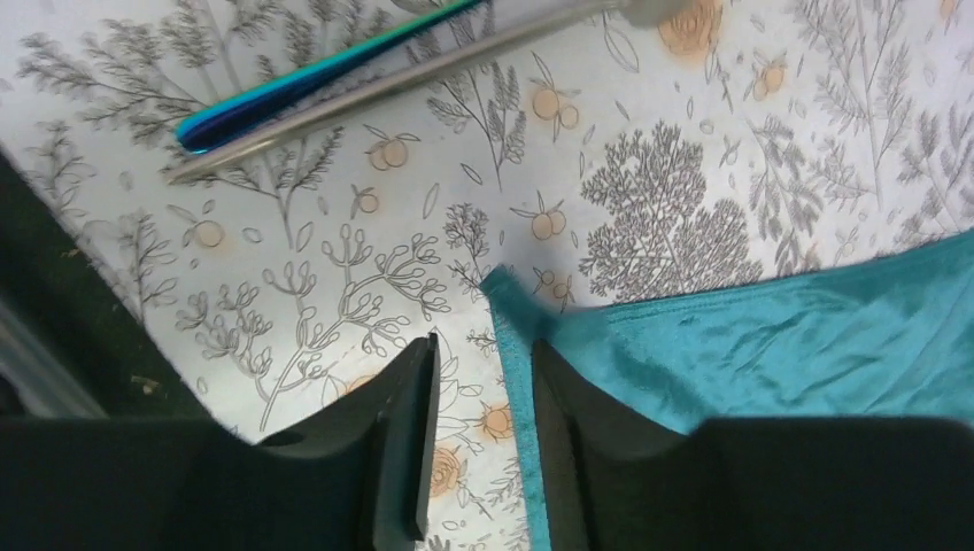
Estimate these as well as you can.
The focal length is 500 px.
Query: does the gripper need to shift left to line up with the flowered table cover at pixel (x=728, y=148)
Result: no
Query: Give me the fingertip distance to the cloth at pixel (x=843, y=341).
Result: 241 millimetres
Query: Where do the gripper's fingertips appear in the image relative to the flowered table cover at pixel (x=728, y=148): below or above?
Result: below
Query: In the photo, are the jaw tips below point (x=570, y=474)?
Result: no
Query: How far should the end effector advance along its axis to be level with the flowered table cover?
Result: 102 millimetres
